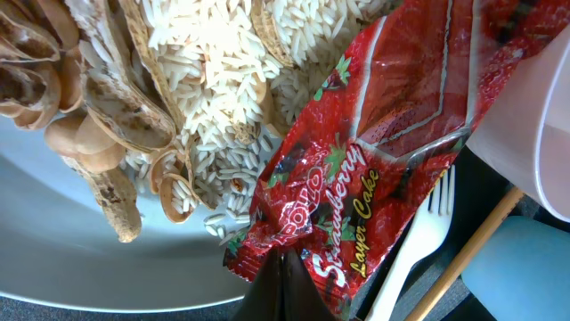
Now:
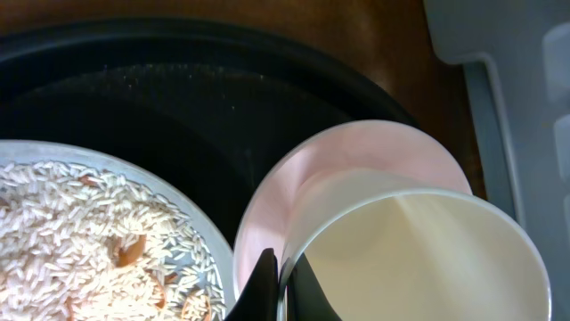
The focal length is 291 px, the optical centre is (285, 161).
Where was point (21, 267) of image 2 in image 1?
out of view
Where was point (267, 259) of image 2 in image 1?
on the gripper
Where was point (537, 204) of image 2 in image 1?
out of view
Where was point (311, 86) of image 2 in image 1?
out of view
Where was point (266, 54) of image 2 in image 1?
out of view
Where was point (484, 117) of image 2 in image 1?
out of view
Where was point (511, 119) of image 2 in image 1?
out of view
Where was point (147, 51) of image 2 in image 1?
out of view
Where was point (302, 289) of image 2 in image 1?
on the gripper
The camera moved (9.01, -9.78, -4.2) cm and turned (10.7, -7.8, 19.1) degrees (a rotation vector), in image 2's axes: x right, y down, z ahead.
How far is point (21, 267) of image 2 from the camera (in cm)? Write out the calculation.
Match in image 1: out of view, so can't triangulate
Depth by eye ≈ 11.8 cm
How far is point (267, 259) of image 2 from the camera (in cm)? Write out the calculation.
Match in image 1: it moves with the camera, so can't triangulate
Depth by eye ≈ 8.4 cm
